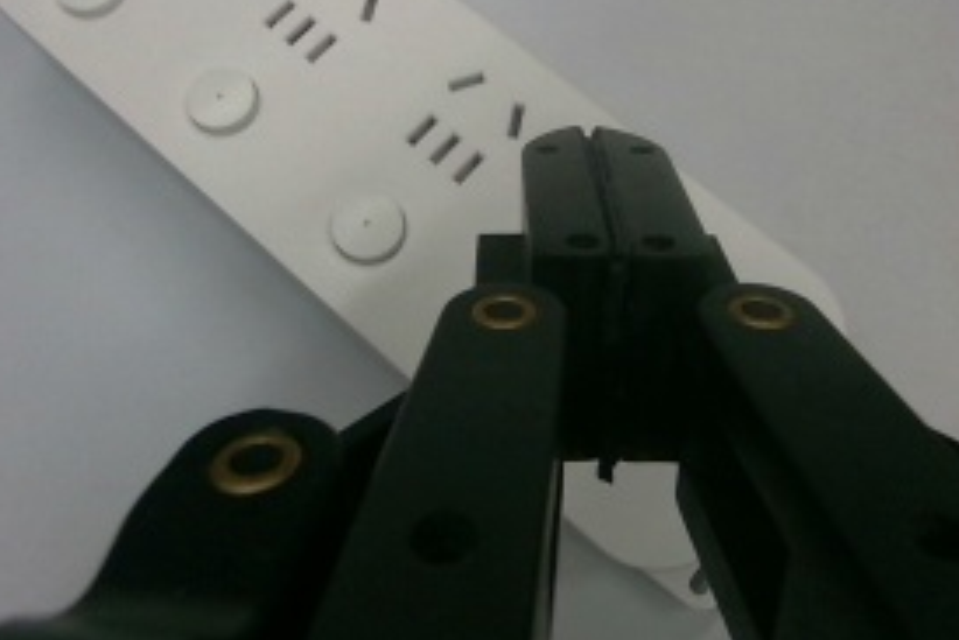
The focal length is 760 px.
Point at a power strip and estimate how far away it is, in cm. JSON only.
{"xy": [337, 99], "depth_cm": 16.0}
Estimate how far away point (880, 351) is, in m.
0.176
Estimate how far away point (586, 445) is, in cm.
8.8
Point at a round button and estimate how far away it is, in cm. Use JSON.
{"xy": [369, 222], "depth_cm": 15.2}
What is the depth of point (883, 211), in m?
0.187
